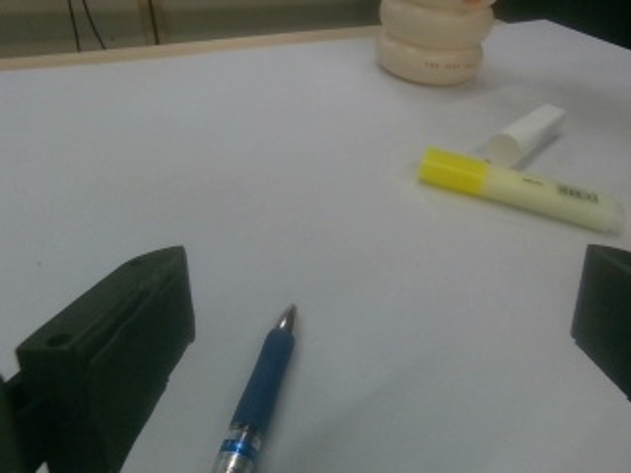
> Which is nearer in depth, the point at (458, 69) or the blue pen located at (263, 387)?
the blue pen located at (263, 387)
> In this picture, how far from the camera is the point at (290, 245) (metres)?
0.219 metres
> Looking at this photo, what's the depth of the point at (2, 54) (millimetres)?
1214 millimetres
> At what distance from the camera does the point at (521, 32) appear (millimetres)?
542 millimetres
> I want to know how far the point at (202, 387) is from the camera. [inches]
6.3 inches
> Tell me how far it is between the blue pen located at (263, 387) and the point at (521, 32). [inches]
23.0 inches
